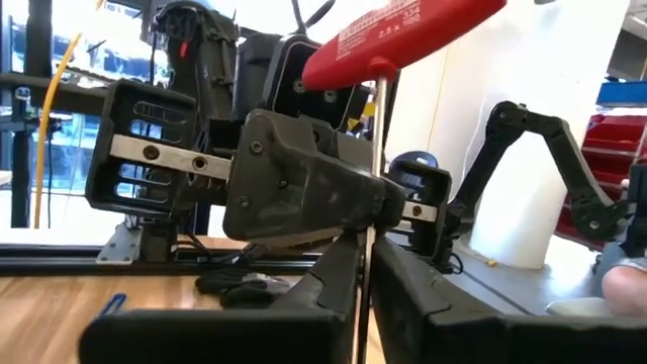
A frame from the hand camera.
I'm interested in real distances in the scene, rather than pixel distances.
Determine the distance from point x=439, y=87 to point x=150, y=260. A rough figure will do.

The 3D distance between point x=439, y=87 and point x=150, y=260 comes to 2694 mm.

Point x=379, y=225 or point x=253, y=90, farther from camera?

Depth comparison of point x=379, y=225 and point x=253, y=90: the farther is point x=253, y=90.

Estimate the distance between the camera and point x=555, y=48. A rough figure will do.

The camera is separated from point x=555, y=48 by 2573 mm.

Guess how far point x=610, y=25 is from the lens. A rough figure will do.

The z-distance from the camera to point x=610, y=25 is 2496 mm.

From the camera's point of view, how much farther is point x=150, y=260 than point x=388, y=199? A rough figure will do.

Seen from the camera, point x=150, y=260 lies further off than point x=388, y=199 by about 439 mm.

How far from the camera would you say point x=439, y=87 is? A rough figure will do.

The camera sees point x=439, y=87 at a depth of 2735 mm.

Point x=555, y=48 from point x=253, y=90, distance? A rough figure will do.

In the real scene, point x=555, y=48 and point x=253, y=90 are separated by 3170 mm, point to point.

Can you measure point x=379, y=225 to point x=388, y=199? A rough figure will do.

Between point x=379, y=225 and point x=388, y=199, the distance is 9 mm.

